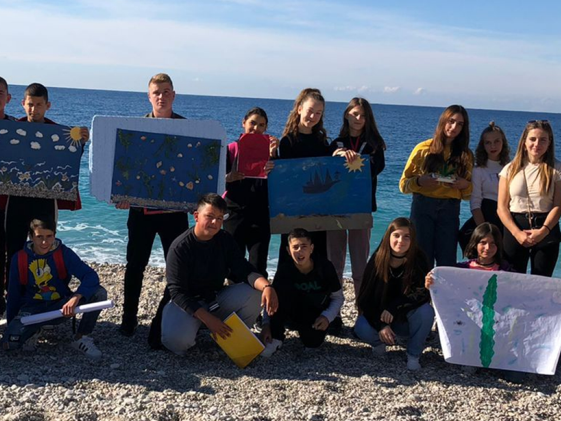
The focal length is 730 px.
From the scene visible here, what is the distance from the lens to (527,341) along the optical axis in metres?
5.88

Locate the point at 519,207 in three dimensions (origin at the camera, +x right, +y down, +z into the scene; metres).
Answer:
(1.95, -0.03, 6.26)

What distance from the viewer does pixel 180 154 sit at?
6.47 m

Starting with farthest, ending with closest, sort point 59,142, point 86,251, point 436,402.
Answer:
point 86,251 > point 59,142 > point 436,402

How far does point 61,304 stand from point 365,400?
250 centimetres

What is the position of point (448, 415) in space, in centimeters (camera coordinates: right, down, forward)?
(111, 137, 513)

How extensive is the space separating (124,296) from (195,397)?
176cm

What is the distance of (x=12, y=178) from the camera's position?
6219mm

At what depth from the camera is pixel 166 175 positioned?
642cm

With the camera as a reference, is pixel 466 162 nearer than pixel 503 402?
No

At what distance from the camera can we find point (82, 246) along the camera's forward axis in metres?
13.4

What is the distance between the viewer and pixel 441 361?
625cm

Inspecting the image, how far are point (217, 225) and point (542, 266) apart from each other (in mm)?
2729

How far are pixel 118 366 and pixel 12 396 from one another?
3.12 ft

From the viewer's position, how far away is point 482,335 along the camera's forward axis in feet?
19.3

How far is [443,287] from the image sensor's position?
5.93m

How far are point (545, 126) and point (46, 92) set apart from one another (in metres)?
4.35

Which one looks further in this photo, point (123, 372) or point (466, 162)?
point (466, 162)

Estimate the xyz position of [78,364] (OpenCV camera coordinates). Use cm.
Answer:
(-157, 119, 566)

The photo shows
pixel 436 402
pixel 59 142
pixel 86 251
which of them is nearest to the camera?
pixel 436 402

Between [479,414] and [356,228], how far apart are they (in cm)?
211

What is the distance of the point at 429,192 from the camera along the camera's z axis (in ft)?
21.9
